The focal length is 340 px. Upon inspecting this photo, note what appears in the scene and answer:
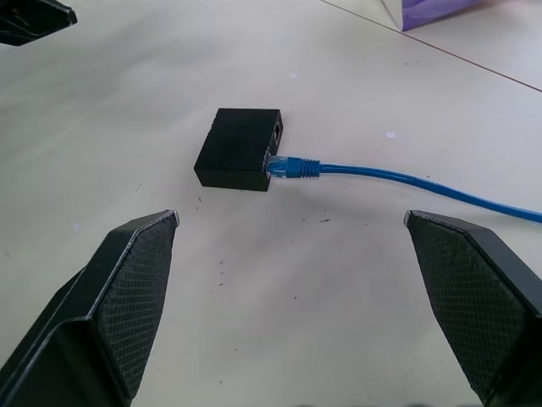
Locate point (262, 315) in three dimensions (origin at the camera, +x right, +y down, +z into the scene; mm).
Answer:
(-2, 53, 156)

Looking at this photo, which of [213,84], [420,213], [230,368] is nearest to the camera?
[420,213]

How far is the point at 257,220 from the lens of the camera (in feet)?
0.63

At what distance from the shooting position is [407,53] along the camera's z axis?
0.26 meters

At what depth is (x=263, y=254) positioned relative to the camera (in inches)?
6.99

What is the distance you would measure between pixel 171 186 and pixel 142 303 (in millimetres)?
149

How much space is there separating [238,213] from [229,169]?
2.6cm

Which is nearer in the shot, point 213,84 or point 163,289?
point 163,289

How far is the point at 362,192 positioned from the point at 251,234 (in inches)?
2.68

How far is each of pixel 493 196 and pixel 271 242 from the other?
121mm

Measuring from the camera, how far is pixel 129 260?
68mm

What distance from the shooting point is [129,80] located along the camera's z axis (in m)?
0.29

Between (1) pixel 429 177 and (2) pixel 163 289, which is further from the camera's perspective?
(1) pixel 429 177

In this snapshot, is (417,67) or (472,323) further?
(417,67)

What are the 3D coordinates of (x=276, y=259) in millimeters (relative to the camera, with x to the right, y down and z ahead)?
(5, 29, 176)

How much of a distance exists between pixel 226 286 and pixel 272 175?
0.08 metres

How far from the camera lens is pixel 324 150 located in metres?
0.22

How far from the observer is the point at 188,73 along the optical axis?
0.28 metres

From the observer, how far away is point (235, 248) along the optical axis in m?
0.18

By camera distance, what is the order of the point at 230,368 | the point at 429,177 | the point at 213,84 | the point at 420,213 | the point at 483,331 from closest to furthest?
1. the point at 483,331
2. the point at 420,213
3. the point at 230,368
4. the point at 429,177
5. the point at 213,84

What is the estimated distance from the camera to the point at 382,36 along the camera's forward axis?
0.915 feet

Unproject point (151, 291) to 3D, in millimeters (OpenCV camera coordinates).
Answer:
(-27, 20, 77)
